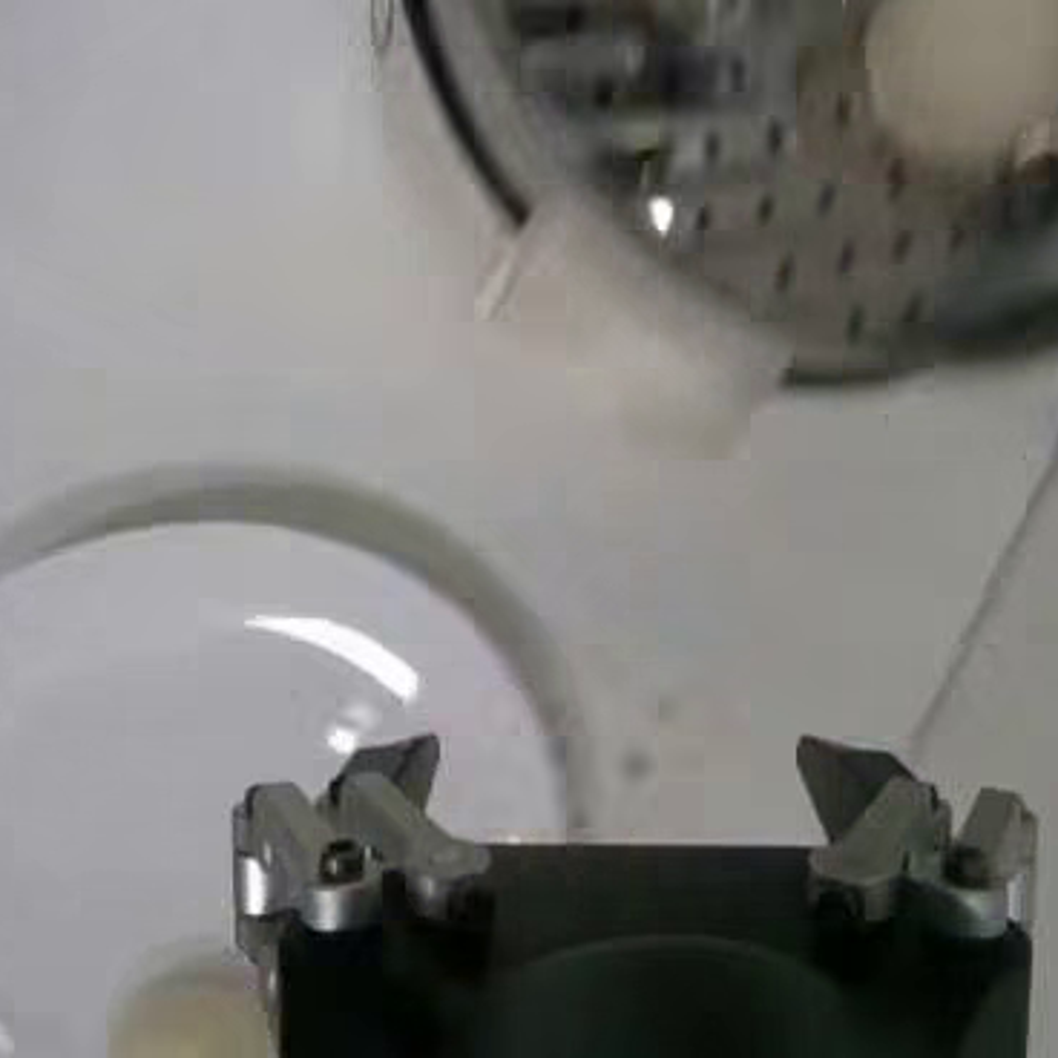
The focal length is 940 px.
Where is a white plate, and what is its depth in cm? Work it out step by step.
Position in the image: (179, 662)
Edge pixels: (23, 568), (209, 947)
Apparent span = sqrt((209 - 23)^2 + (947 - 568)^2) = 422 px
Physical span ≈ 19.4 cm
Distance from the camera = focal length * physical span / apparent span = 940 * 19.4 / 422 = 43.2 cm
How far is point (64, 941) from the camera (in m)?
0.418
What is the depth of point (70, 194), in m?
0.392
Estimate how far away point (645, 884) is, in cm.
15.6
